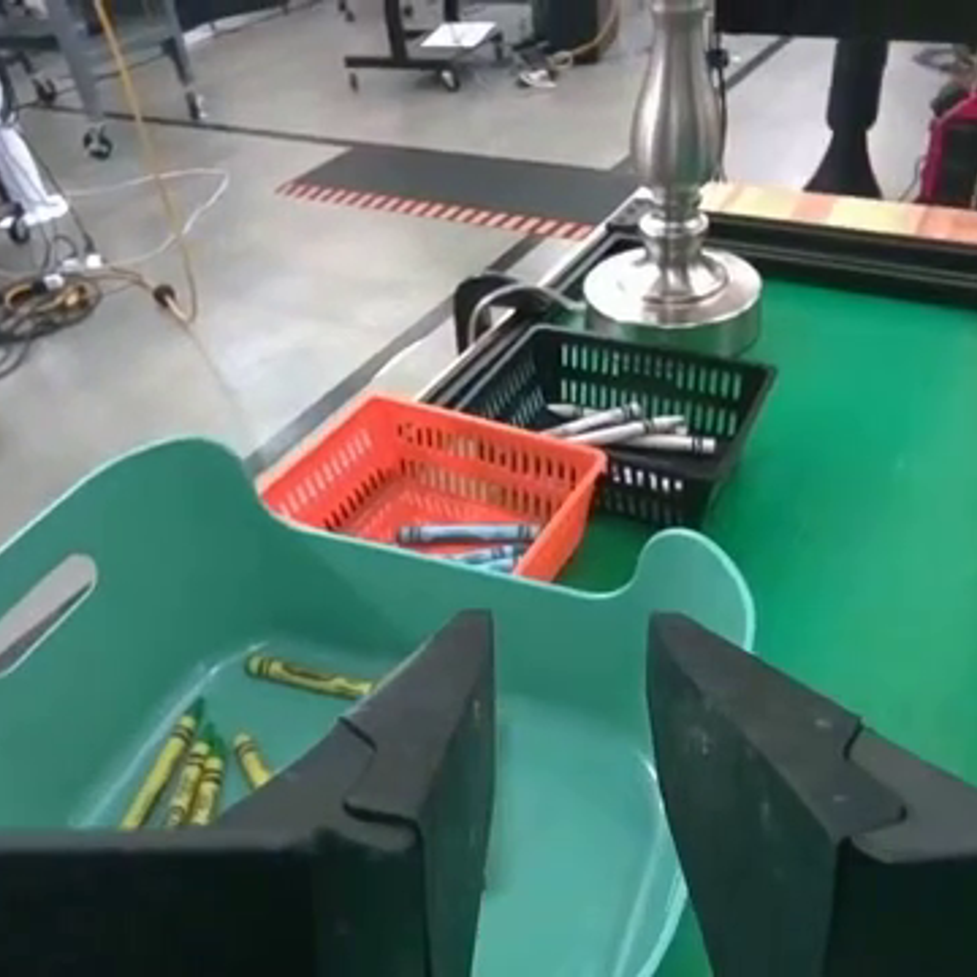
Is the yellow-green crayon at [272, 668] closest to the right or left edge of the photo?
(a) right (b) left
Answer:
b
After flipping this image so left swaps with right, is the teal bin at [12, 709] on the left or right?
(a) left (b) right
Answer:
b
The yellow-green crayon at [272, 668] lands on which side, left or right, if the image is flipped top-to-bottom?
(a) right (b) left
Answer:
b
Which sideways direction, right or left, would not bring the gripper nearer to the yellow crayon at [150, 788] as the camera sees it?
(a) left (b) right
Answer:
b
